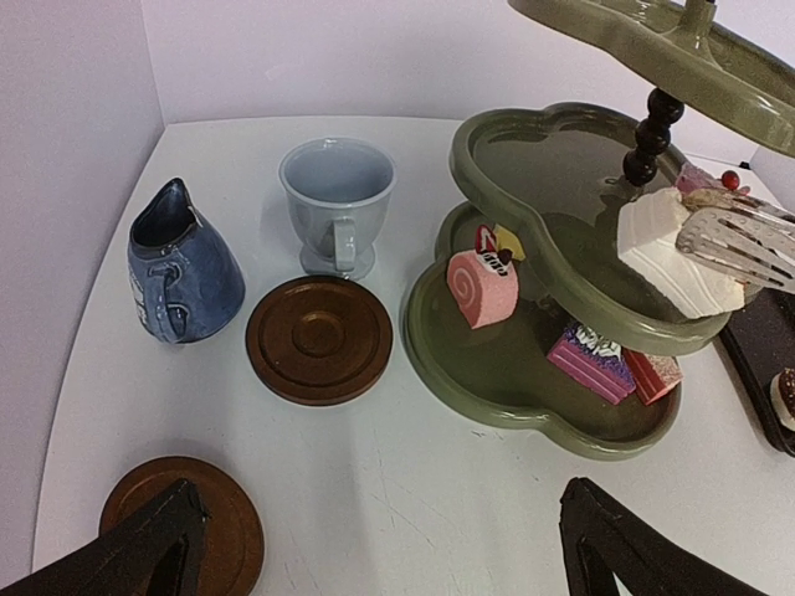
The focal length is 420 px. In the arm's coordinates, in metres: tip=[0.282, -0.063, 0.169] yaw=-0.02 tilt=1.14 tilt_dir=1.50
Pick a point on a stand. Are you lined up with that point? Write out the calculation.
Stand: at (534, 174)
Spot straight below the gripper: (354, 554)
Gap right in the image ≈ 0.103 m
Gap up in the image ≈ 0.206 m
Image right, in the arm's axes = (cos(yaw), sin(yaw)) = (cos(-0.02), sin(-0.02)) = (1.000, -0.020)
Image up, in the arm's axes = (-sin(yaw), cos(yaw)) = (0.020, 1.000)
Move = gap right * image right + gap up * image up = 0.103 * (1.000, -0.020) + 0.206 * (0.020, 1.000) = (0.107, 0.204) m
Goal = tip + move = (0.282, -0.063) + (0.107, 0.204) = (0.389, 0.141) m
Length of the move = sqrt(0.107^2 + 0.204^2) = 0.230 m
Lined up (within 0.02 m)? 0.230 >= 0.02, so no
